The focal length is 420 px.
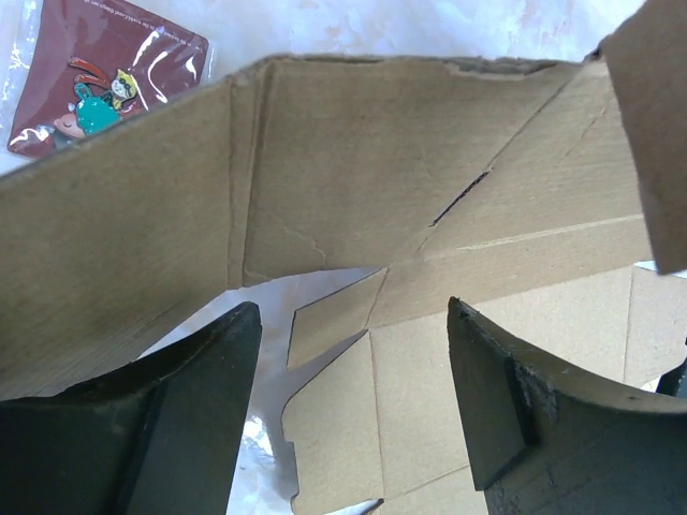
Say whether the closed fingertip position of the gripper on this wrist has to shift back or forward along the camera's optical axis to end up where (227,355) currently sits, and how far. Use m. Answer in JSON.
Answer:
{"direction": "back", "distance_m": 0.038}

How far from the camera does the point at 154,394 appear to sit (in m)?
0.073

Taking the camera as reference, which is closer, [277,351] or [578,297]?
[277,351]

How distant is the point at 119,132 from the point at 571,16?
14.45 inches

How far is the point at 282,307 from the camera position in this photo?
0.641 feet

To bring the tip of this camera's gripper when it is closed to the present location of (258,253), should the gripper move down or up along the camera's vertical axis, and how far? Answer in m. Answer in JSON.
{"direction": "up", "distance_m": 0.020}

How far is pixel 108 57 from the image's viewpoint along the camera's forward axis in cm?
16.4

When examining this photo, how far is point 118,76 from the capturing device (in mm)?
165

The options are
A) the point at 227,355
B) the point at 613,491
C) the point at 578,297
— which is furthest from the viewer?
the point at 578,297

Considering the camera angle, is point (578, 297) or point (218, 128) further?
point (578, 297)

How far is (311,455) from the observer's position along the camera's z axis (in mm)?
190

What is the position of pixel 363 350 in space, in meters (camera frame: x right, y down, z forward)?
(0.007, 0.044, 0.199)

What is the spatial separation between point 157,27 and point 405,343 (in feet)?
0.581

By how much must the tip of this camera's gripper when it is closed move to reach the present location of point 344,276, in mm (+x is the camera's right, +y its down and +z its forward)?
(-3, -10, 60)

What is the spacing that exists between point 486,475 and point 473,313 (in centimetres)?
4.5

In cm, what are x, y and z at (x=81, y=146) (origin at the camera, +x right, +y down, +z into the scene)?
(-4.3, -1.8, 6.6)

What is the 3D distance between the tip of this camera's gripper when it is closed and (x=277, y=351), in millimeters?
59

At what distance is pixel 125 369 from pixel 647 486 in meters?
0.091

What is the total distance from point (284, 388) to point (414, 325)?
69mm

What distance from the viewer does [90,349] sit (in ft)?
0.336

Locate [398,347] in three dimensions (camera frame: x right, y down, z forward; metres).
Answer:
(0.024, 0.043, 0.204)

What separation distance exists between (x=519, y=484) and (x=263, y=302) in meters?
0.133

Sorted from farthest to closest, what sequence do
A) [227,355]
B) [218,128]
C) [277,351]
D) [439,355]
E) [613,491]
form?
[439,355]
[277,351]
[227,355]
[218,128]
[613,491]

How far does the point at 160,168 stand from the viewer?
7.9cm

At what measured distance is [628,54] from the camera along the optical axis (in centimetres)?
6.1

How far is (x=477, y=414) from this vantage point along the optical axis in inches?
4.42
